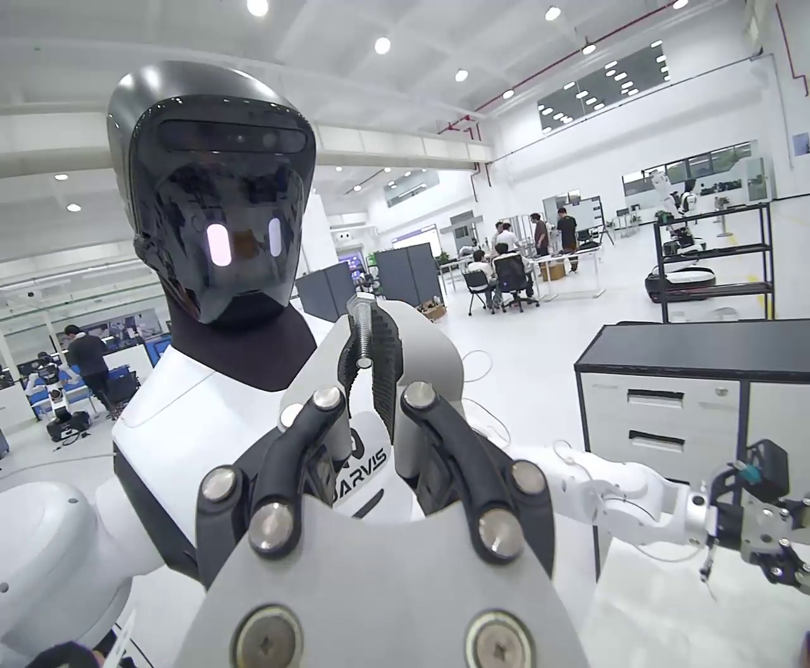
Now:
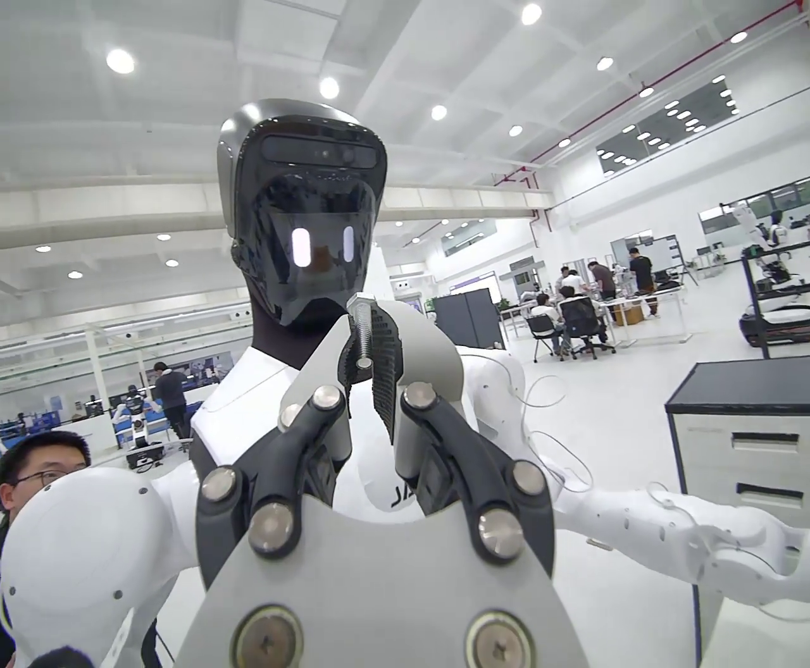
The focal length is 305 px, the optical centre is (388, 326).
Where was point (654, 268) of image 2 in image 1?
[578, 227]
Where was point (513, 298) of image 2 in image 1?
[452, 252]
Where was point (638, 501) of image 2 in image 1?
[545, 457]
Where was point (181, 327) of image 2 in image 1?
[92, 284]
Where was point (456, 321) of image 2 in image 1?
[398, 276]
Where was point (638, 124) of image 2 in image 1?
[578, 82]
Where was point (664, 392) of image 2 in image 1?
[578, 341]
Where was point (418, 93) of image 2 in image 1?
[358, 20]
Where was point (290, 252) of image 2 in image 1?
[206, 248]
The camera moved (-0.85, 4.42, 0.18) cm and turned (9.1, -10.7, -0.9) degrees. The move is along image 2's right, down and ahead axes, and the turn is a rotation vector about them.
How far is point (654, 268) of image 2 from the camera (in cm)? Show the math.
Match in image 1: (578, 227)
Lens distortion: too large to triangulate
Depth: about 478.1 cm
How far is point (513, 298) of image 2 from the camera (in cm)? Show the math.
Match in image 1: (452, 252)
Lens distortion: small
Corrected for the turn = (452, 252) rotated by (-9.1, 10.7, 0.9) degrees = (513, 301)
Disparity in y = 301 - 298 = 3 px, too small to triangulate
Depth: about 639.7 cm
